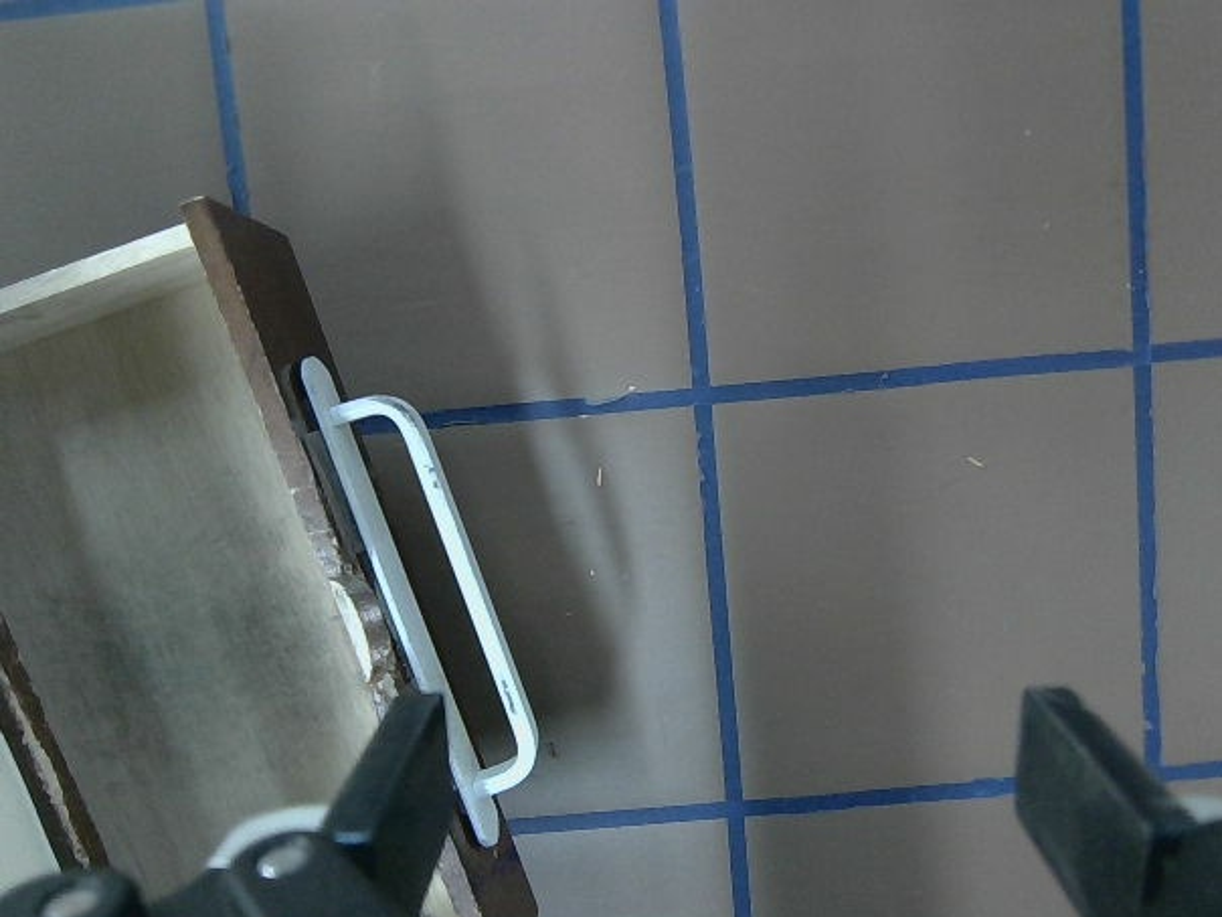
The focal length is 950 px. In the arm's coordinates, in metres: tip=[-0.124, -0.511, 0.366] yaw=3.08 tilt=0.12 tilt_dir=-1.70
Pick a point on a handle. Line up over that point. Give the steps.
Handle: pixel (468, 575)
Spot straight below the gripper: (696, 497)
Offset right in the image ≈ -0.090 m
Offset up in the image ≈ -0.014 m
Image right, in the arm's axes = (cos(yaw), sin(yaw)) = (cos(3.08), sin(3.08)) = (-0.998, 0.062)
Image up, in the arm's axes = (-sin(yaw), cos(yaw)) = (-0.062, -0.998)
Move = offset right × image right + offset up × image up = -0.090 × (-0.998, 0.062) + (-0.014) × (-0.062, -0.998) = (0.091, 0.008) m
Goal = tip + move = (-0.124, -0.511) + (0.091, 0.008) = (-0.033, -0.503) m
Distance to move = √(0.091² + 0.008²) = 0.091 m
Lined up before moving (within 0.02 m)? 0.091 ≥ 0.02, so no
